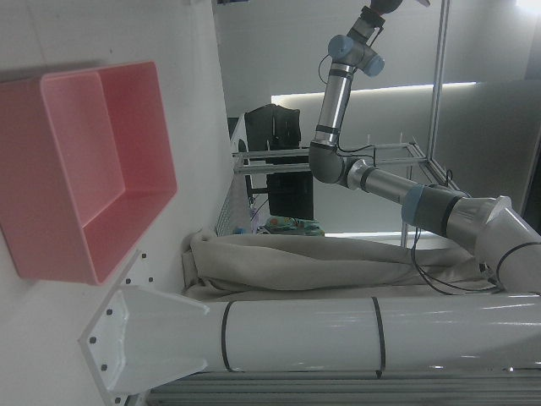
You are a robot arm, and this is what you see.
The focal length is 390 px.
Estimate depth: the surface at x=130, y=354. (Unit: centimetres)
67.2 centimetres

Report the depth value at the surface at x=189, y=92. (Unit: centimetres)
120.9 centimetres

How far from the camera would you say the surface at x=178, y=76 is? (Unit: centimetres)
110.1 centimetres

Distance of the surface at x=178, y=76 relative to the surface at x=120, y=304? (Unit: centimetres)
67.9 centimetres

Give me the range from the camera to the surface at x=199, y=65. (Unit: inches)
52.7 inches

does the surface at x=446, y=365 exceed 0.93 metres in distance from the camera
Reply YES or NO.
NO

